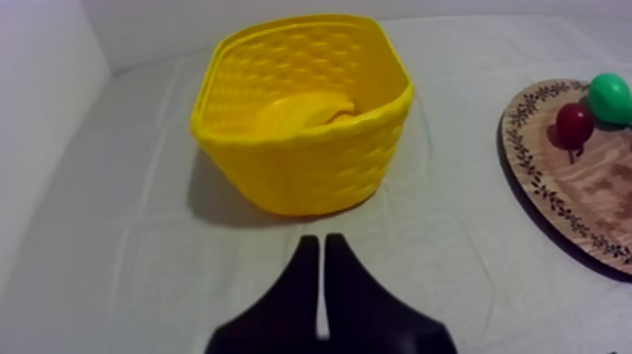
- Judge whether the spot at pixel <416, 40> lies more than 40 centimetres away from the camera.
= yep
- Judge whether the spot at pixel <354, 168> lies more than 17 centimetres away from the camera.
= yep
- Judge whether the spot at pixel <529, 34> lies more than 26 centimetres away from the camera.
= yep
- Judge whether the spot at pixel <418, 107> lies more than 90 centimetres away from the camera.
= nope
- Judge whether the spot at pixel <57, 296> lies more than 18 centimetres away from the camera.
= yep
- Judge whether the spot at pixel <167, 313> lies more than 70 centimetres away from the camera.
= nope
- Can you tell how far the spot at pixel <586, 242> is from the camera? Report lengths in centimetres. Number only.
= 26.8
- Not the pixel distance, the real one: how far is the spot at pixel <586, 242> from the spot at pixel <418, 107>? Report lengths in centimetres. Number only.
= 27.4
